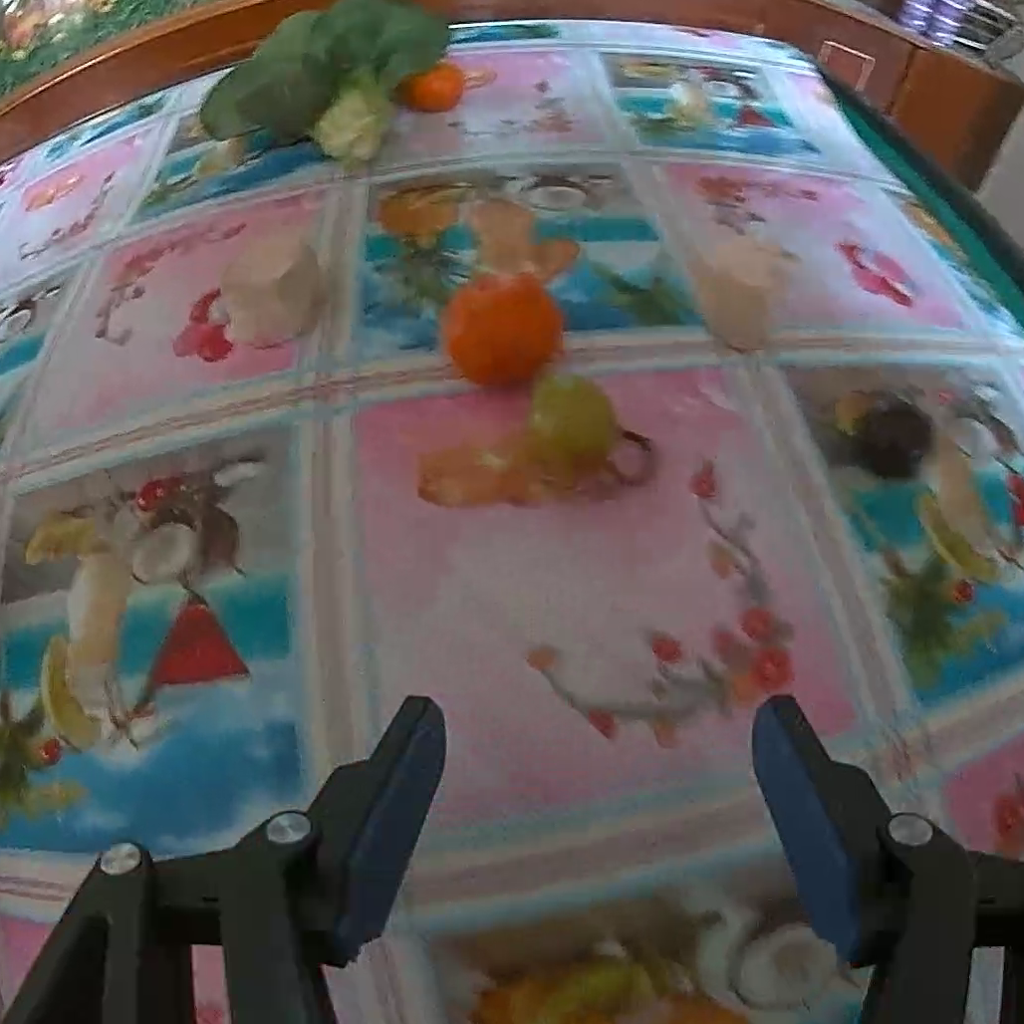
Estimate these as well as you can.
gripper opening for the green fruit at pixel column 574, row 426 ... 25 millimetres
direct distance the orange fruit at pixel column 502, row 328–the green fruit at pixel column 574, row 426 ... 38 millimetres
